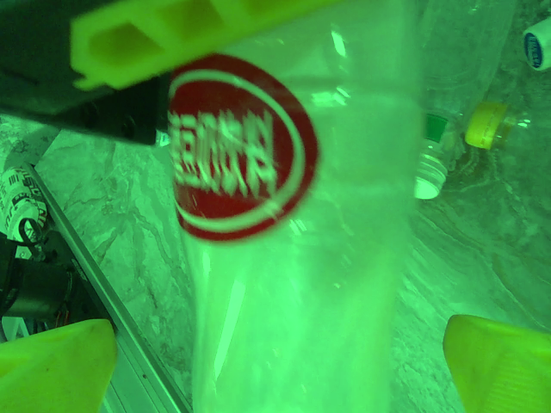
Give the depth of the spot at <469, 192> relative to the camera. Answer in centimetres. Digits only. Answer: 24.3
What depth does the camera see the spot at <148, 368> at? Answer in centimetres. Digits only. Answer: 32.0
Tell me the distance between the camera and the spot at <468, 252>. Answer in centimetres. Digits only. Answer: 23.0
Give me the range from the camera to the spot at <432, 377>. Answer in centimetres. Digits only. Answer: 21.6
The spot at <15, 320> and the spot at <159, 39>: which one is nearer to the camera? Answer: spot at <159, 39>
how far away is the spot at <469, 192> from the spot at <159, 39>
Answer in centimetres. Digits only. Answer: 25.0
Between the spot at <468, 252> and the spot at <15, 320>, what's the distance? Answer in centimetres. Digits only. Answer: 51.9
